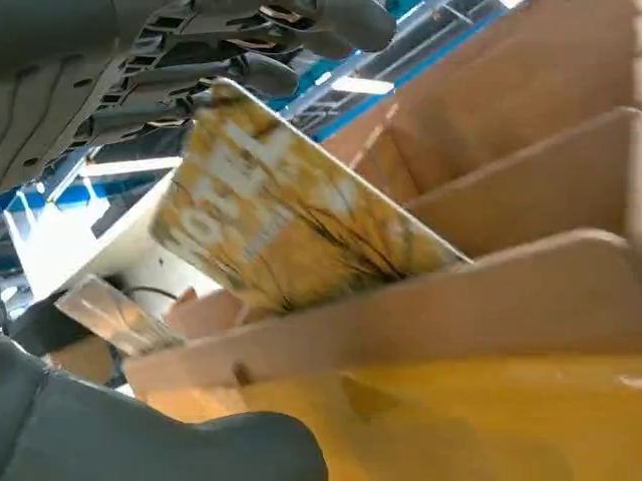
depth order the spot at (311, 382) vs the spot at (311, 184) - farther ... spot at (311, 382)
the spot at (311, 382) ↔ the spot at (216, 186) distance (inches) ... 2
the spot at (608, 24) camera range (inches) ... 6
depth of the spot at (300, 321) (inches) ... 4
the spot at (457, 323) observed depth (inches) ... 3
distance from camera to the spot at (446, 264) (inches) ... 3
